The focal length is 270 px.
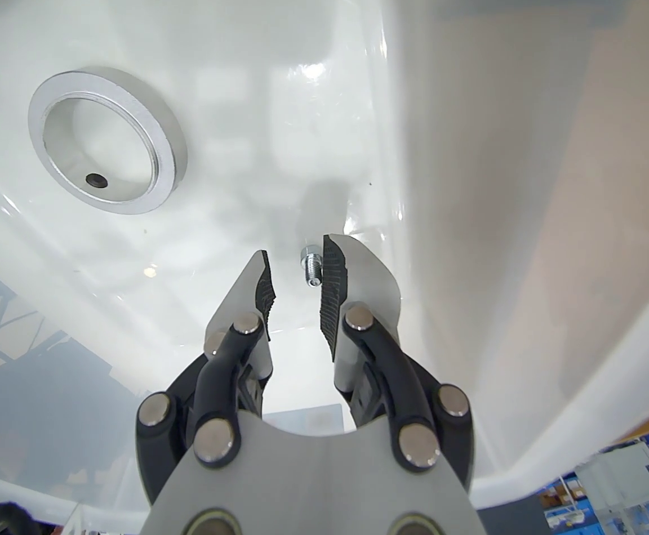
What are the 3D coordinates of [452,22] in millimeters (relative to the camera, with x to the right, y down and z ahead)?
(33, -62, 63)

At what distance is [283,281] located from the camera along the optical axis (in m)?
0.154

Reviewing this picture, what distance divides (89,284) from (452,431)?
18.3 cm

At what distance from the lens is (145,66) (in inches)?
3.25

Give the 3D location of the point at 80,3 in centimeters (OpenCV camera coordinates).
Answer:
(-7.4, -8.0, 6.9)

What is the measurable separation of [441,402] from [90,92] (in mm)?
137

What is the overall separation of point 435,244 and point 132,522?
192 mm

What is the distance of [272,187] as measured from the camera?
114 mm

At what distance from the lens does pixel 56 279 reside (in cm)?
13.8

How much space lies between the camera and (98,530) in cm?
11.7

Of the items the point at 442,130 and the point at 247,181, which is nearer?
the point at 442,130

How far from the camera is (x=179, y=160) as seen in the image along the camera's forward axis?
3.82 inches

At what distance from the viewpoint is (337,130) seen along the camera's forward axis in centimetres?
10.0

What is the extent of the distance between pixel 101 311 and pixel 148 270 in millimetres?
51

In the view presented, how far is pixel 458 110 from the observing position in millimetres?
72

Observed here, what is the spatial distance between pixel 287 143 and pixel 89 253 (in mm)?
117

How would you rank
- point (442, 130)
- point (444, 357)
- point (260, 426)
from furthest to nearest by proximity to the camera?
1. point (444, 357)
2. point (442, 130)
3. point (260, 426)

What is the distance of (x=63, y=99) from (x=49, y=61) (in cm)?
1.6

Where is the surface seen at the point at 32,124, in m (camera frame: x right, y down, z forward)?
(-0.098, -0.048, 0.081)

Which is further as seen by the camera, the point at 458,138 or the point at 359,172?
the point at 359,172

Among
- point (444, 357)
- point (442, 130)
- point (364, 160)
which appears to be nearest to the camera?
point (442, 130)

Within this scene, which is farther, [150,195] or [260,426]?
[150,195]

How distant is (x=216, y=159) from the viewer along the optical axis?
0.105 metres
